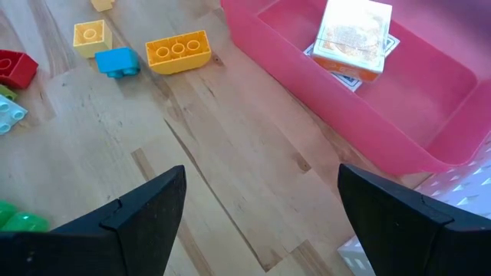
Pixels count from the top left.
(1) If something struck the yellow brick seen at (93, 34) on its right as seen in the photo, would the yellow brick seen at (93, 34) move toward the middle or the edge of the frame?
Solution: the edge
(2) If the gripper swept sideways toward the yellow brick seen at (93, 34), which of its sides, right or left, would the gripper reach first, as seen from the camera?
Solution: right
